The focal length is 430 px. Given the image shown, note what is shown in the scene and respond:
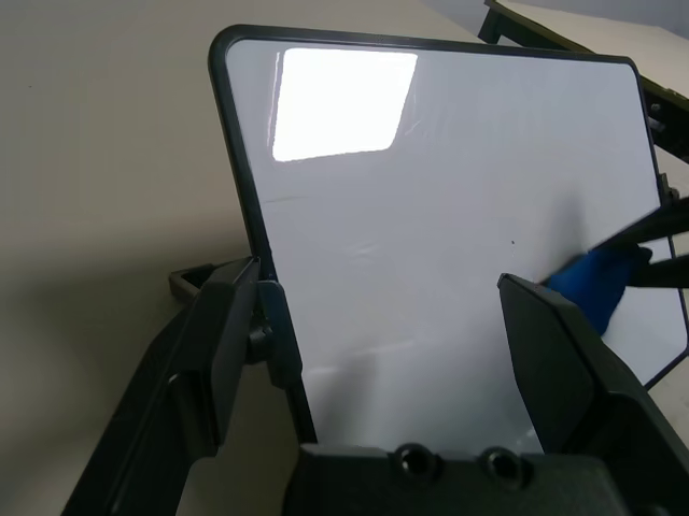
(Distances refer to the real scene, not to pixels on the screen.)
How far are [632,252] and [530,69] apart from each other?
0.338ft

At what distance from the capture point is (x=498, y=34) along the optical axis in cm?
92.1

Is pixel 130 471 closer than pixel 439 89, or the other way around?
pixel 130 471

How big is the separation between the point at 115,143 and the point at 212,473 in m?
0.220

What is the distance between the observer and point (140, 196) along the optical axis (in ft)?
0.839

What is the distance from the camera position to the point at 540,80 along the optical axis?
0.197m

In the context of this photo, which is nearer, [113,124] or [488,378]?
[488,378]

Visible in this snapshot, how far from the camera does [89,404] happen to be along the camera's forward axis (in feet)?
0.585

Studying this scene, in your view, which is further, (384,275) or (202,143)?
(202,143)

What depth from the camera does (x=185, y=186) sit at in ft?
0.888

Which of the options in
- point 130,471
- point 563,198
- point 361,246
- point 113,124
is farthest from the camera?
point 113,124

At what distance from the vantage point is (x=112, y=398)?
0.182m

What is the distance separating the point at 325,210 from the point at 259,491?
122 millimetres

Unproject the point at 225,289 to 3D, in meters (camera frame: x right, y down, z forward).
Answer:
(-0.027, 0.006, 0.096)

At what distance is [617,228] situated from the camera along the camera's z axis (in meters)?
0.228

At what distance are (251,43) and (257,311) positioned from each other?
0.079 m

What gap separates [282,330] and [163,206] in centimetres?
17.3

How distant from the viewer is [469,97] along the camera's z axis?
17.2cm

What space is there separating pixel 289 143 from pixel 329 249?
1.38 inches

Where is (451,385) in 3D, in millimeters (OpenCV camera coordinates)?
(39, 46, 156)

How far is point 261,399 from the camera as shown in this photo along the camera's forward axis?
0.200 metres

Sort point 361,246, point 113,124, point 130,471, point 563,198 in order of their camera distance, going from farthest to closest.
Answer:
1. point 113,124
2. point 563,198
3. point 361,246
4. point 130,471

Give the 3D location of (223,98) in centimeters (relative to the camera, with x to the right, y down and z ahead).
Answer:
(-3.5, -4.7, 12.2)
